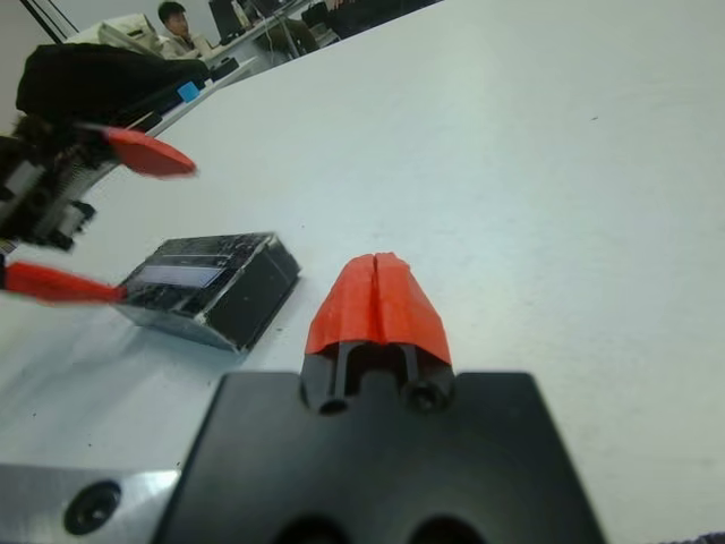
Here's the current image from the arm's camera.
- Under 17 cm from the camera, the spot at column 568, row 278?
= Yes
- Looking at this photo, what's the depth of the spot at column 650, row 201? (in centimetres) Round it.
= 12
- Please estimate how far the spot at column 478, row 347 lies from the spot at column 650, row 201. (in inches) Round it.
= 3
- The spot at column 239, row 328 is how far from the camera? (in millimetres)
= 152
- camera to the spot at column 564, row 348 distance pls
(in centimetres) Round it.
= 10
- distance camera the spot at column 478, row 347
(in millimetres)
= 112
